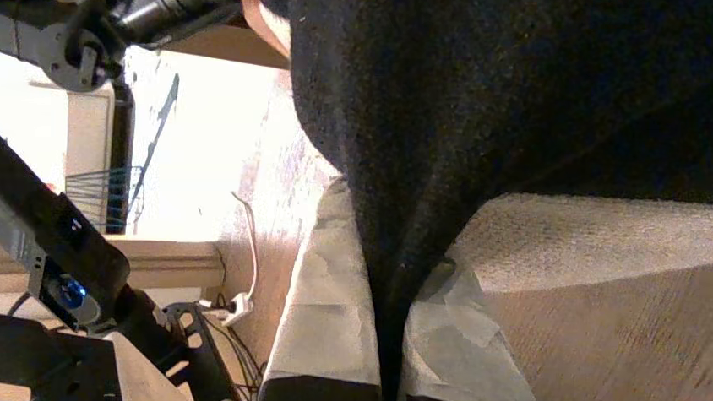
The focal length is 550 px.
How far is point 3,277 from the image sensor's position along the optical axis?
1.26 m

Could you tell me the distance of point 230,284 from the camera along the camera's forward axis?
1.56 meters

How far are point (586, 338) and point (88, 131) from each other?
10.127ft

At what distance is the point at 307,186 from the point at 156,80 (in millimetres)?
1950

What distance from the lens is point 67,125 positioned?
3011mm

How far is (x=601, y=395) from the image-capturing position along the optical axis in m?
0.59

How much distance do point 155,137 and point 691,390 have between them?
8.376 ft

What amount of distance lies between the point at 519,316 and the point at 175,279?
107.6cm

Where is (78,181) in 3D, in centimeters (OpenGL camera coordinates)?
(-160.4, 10.7, -305.3)

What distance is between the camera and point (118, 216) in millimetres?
3174

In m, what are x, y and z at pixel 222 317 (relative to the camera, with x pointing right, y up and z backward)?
(-0.363, -0.318, -1.450)

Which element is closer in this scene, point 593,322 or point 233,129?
point 593,322

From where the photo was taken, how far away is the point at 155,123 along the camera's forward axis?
2.76 m

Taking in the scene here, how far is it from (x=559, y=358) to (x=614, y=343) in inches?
2.90

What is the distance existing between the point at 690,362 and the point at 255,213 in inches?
44.11

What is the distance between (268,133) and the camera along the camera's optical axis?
144.4 centimetres

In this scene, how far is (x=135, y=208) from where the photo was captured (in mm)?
3092

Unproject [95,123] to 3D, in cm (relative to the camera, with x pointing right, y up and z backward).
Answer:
(-150.4, 44.3, -307.9)

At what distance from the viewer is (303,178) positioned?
1.24 m
